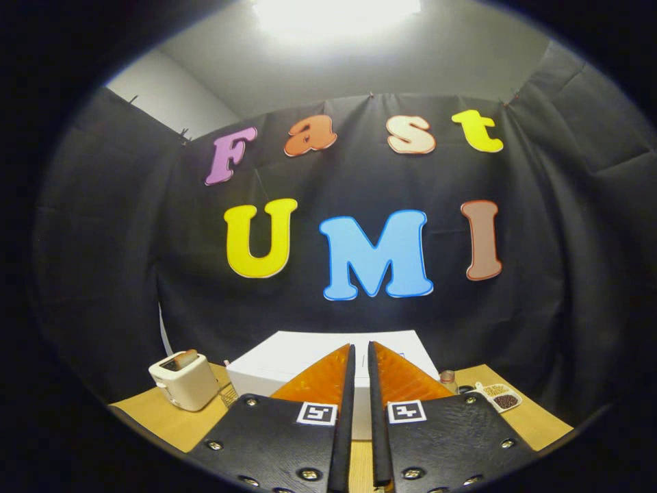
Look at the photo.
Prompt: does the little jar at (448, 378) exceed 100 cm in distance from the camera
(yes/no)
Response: No.

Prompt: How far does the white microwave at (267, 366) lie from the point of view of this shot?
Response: 36.8 cm.

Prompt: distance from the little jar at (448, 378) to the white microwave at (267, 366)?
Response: 49.2 cm.

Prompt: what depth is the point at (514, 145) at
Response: 58.7 cm.

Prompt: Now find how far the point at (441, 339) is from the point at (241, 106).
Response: 275.0 cm.

